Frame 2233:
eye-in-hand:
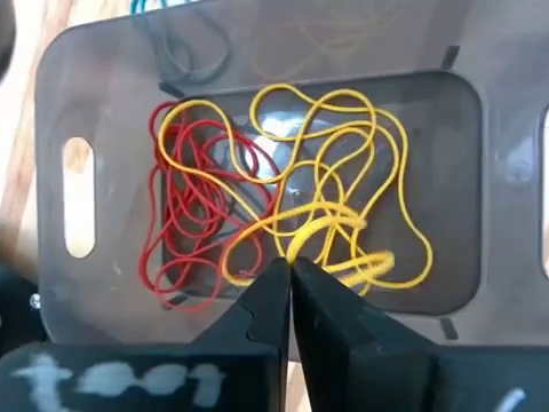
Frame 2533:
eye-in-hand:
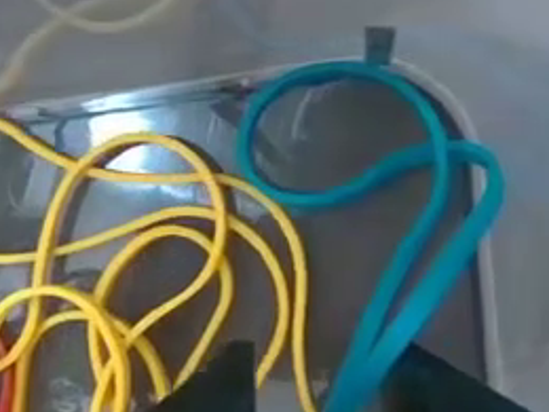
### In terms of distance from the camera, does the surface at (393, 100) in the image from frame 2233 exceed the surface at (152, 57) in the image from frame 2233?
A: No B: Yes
A

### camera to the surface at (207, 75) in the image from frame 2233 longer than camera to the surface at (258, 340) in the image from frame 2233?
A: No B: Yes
B

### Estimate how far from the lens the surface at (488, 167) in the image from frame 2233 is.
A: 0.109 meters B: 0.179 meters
B

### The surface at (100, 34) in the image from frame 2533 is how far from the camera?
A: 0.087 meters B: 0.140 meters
B

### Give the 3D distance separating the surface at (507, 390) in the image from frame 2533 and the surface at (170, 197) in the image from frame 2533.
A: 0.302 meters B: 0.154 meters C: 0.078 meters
C

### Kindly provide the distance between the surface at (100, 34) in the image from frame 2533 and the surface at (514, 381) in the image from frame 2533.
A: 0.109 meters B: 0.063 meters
A

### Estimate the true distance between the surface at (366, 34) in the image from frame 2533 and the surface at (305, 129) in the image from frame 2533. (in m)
0.021 meters.

